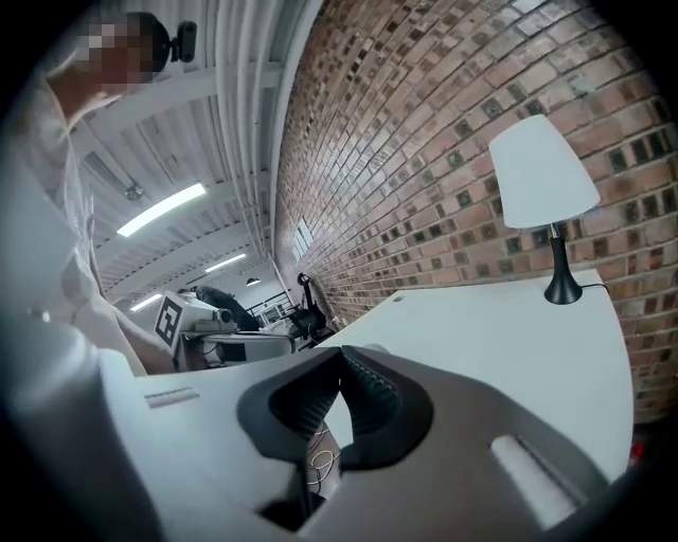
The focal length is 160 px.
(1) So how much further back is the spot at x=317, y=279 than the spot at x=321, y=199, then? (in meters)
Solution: The camera's distance to the spot at x=317, y=279 is greater than its distance to the spot at x=321, y=199 by 0.98 metres.
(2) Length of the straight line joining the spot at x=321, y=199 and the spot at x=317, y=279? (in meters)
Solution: The distance of the spot at x=321, y=199 from the spot at x=317, y=279 is about 1.20 metres.
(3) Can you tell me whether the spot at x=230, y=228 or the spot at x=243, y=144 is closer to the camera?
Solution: Between the spot at x=230, y=228 and the spot at x=243, y=144, the one that comes first in depth is the spot at x=243, y=144.
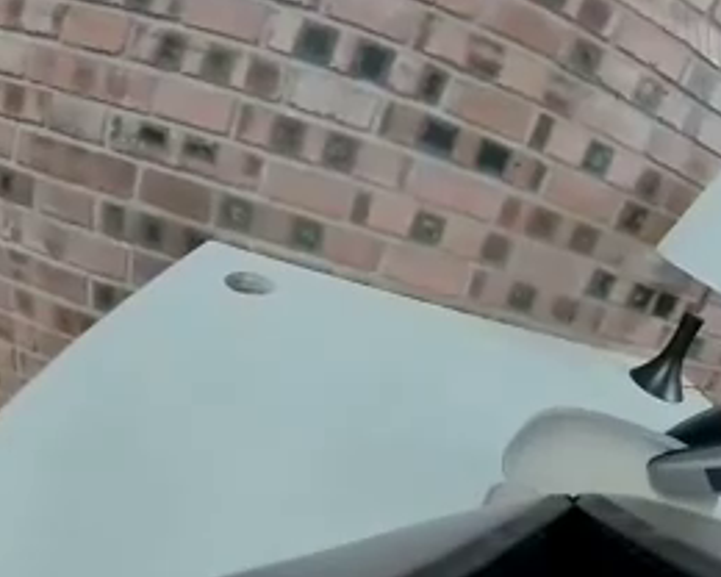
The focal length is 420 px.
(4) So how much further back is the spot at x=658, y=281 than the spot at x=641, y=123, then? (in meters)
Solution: The camera's distance to the spot at x=658, y=281 is greater than its distance to the spot at x=641, y=123 by 0.09 metres.
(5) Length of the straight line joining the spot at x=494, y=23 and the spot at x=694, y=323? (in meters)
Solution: The distance of the spot at x=494, y=23 from the spot at x=694, y=323 is about 0.52 metres.
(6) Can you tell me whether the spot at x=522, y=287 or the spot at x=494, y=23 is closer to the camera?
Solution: Between the spot at x=522, y=287 and the spot at x=494, y=23, the one that comes first in depth is the spot at x=494, y=23.
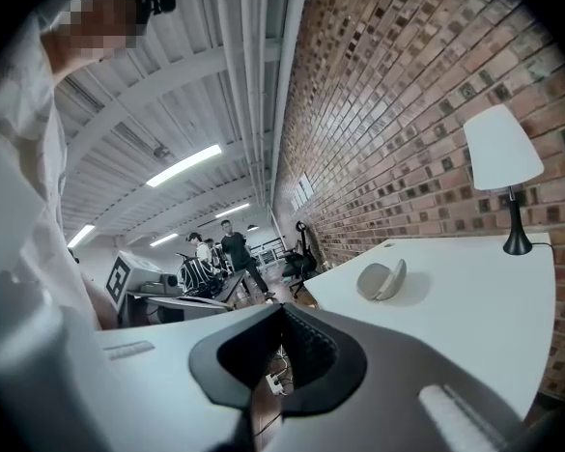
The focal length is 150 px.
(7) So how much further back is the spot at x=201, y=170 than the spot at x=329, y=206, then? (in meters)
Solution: The camera's distance to the spot at x=201, y=170 is greater than its distance to the spot at x=329, y=206 by 1.19 metres.
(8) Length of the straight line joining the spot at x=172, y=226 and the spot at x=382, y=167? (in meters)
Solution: The distance of the spot at x=172, y=226 from the spot at x=382, y=167 is about 5.33 metres.
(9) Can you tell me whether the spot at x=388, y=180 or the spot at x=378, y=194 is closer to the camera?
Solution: Between the spot at x=388, y=180 and the spot at x=378, y=194, the one that comes first in depth is the spot at x=388, y=180.
